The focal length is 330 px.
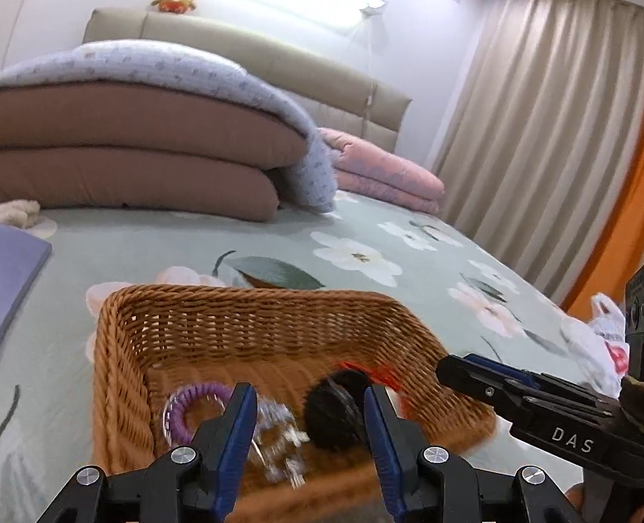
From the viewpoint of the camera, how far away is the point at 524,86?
1.591 meters

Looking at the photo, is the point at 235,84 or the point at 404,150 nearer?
the point at 235,84

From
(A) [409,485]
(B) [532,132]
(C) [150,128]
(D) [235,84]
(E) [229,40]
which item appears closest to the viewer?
(A) [409,485]

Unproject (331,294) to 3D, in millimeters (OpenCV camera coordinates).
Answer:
(9, 32, 316)

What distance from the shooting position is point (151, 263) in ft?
1.234

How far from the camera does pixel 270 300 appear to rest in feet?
0.913

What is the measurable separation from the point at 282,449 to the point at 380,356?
0.552 ft

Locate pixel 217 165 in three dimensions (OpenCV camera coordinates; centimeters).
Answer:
(-18.7, -18.0, 56.7)

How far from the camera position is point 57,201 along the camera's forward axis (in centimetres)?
40.6

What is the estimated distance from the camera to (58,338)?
216 millimetres

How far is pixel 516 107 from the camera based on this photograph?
166.0 cm

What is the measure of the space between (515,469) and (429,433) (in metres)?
0.123

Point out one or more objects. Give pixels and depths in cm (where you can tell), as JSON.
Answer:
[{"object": "green floral bedspread", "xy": [374, 256], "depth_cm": 68.5}, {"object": "black ridged ring", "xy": [334, 411]}]

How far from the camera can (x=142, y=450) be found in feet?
0.477

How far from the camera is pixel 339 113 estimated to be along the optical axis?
1.753 m

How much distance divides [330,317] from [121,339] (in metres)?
0.191

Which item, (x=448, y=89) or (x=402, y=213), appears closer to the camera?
(x=402, y=213)

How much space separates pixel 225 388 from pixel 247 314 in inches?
3.15
